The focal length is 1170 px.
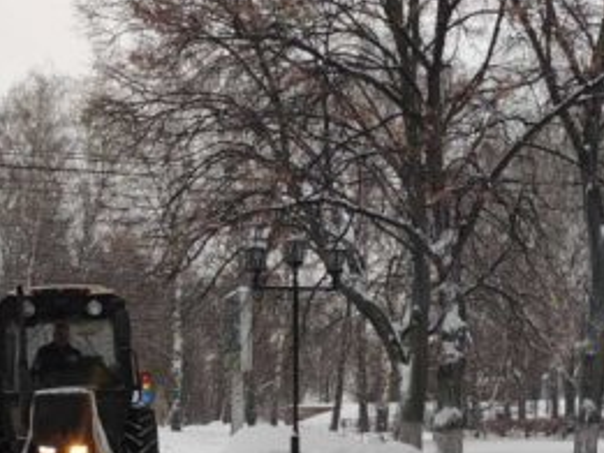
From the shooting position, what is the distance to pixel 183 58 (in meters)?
19.2

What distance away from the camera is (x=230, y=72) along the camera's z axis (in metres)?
21.0

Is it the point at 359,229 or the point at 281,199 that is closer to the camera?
the point at 281,199

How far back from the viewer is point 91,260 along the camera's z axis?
38.6 m

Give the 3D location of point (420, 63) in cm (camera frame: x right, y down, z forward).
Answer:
(204, -279, 2040)

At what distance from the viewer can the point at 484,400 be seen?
171 ft

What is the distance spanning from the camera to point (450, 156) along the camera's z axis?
22456 millimetres

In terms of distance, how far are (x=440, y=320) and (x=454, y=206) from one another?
1.97 m

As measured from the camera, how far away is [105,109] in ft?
63.2

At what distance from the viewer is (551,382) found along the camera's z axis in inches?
2154

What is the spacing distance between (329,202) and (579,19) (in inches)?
184

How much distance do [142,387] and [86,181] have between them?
27.5 meters

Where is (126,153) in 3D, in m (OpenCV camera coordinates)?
(-2.91, -1.19, 19.73)

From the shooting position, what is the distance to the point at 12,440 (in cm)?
1171

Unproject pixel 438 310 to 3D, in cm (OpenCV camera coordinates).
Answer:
(234, 145, 1987)

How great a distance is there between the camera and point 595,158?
2052cm

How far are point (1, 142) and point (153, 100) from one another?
2121cm

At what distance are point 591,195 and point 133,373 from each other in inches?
442

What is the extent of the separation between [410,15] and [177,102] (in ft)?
13.8
